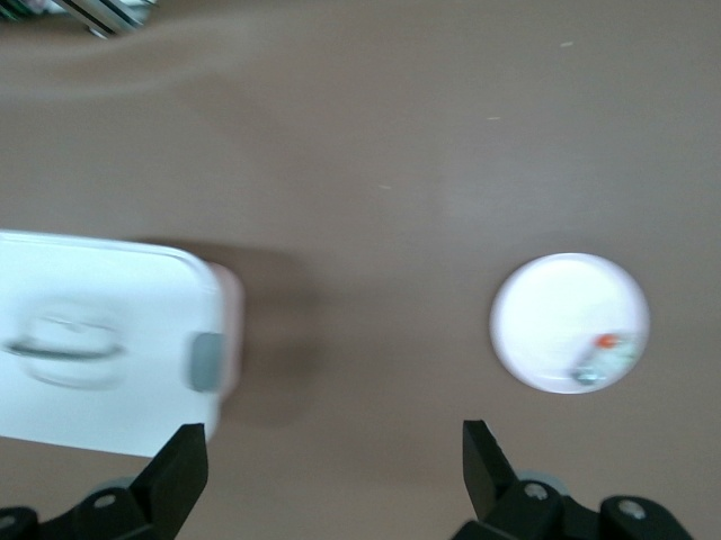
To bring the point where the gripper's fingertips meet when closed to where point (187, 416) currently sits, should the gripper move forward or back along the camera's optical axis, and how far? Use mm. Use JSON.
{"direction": "forward", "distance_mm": 315}

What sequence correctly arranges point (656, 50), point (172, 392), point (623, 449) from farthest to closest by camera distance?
point (623, 449), point (656, 50), point (172, 392)

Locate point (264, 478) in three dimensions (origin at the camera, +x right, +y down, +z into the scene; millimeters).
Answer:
(-146, 305, 639)

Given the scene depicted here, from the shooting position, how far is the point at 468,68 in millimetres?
571

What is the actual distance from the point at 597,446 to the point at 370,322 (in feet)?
1.152

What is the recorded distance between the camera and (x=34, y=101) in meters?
0.636

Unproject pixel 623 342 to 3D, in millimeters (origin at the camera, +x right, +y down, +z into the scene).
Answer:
(333, 91, 553)

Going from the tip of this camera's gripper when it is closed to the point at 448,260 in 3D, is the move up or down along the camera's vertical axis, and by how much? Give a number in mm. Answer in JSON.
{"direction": "up", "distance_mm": 75}

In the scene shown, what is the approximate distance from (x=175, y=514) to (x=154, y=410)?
408 millimetres

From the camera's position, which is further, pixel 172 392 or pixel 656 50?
pixel 656 50

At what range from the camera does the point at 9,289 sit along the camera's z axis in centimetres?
49.2

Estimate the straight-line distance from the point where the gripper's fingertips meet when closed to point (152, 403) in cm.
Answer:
39.9

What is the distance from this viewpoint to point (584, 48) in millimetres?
555

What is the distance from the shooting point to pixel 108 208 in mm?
636

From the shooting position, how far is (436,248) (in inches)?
23.29

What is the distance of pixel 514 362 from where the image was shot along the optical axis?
22.85 inches

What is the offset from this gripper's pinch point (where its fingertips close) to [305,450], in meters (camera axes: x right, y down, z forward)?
(-0.072, 0.200, 0.466)

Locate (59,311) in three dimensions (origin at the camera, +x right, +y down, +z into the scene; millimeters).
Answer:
(-343, 44, 487)

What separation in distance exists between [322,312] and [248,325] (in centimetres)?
11.1

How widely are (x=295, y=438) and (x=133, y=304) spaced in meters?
0.300

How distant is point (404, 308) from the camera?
0.602 m

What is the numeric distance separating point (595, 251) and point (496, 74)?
266 millimetres

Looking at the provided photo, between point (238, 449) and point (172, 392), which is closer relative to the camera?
point (172, 392)

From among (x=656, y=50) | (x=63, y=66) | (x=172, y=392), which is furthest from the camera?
(x=63, y=66)

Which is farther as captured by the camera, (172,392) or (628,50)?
(628,50)

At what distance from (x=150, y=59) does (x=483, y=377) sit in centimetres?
64.9

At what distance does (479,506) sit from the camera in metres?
0.129
